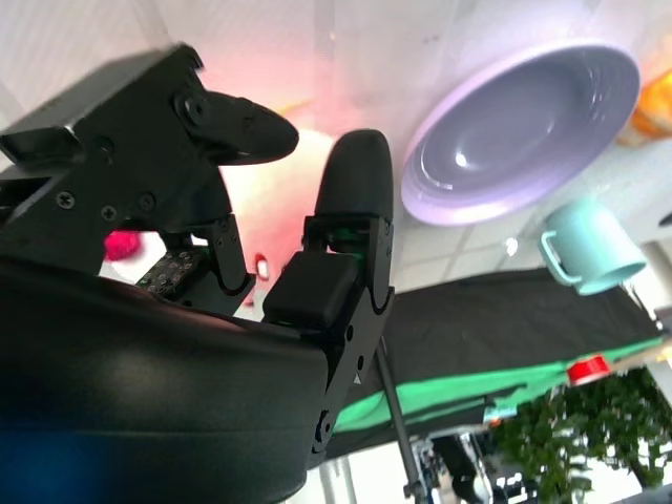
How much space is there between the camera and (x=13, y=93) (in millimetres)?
214

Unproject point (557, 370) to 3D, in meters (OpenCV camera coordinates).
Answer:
(0.522, 0.276, 0.984)

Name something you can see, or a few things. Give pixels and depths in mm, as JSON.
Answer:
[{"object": "plate", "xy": [525, 130], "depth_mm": 354}]

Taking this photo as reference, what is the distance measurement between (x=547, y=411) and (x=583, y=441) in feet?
1.31

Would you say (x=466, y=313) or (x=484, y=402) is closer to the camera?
(x=466, y=313)

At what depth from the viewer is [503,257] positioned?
1.949ft

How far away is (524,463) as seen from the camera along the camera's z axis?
3.90 m

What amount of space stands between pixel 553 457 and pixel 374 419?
12.503 feet

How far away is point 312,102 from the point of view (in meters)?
0.27

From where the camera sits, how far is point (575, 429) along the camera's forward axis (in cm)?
380.5

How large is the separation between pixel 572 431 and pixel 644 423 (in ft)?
1.90

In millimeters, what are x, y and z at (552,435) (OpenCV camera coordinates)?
(2013, 1698, 3858)

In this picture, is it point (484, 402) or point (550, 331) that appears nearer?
point (550, 331)

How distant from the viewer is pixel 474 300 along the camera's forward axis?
3.146 ft

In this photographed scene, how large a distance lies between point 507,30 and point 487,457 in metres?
4.51

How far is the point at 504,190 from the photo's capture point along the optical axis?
407mm

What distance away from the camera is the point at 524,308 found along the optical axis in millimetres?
970

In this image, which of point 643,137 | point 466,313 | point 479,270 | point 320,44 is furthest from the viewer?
point 466,313
